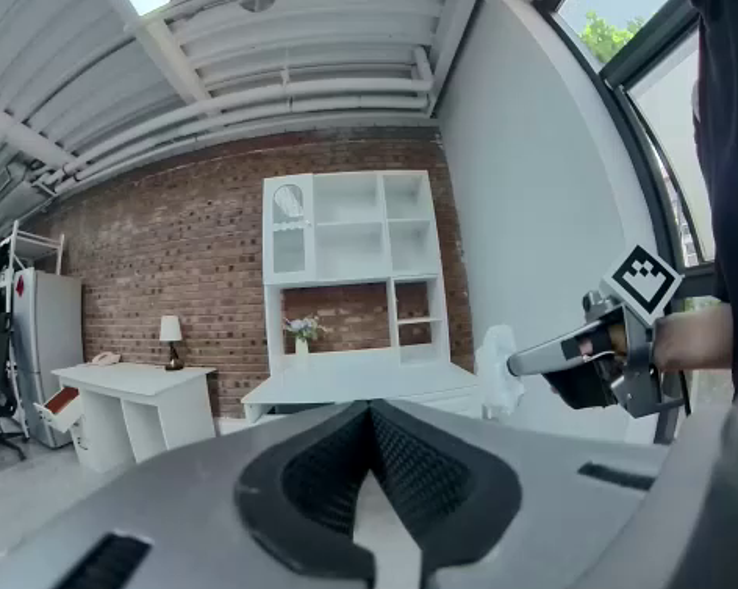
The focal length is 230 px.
How far away from the viewer does the point at (308, 235) sit? Roughly is fine.
~1.3 meters

How far away from the viewer does the point at (232, 327) sit? Roughly is fine.
~1.5 meters

How far away from the viewer does the point at (258, 130) sit? Roughly is fine.
~1.6 meters

How far away from the viewer does the point at (555, 388) sit? Roughly is fine.
~0.2 meters

How far away from the viewer does the point at (252, 355) sit? Roughly is fine.
~1.5 meters

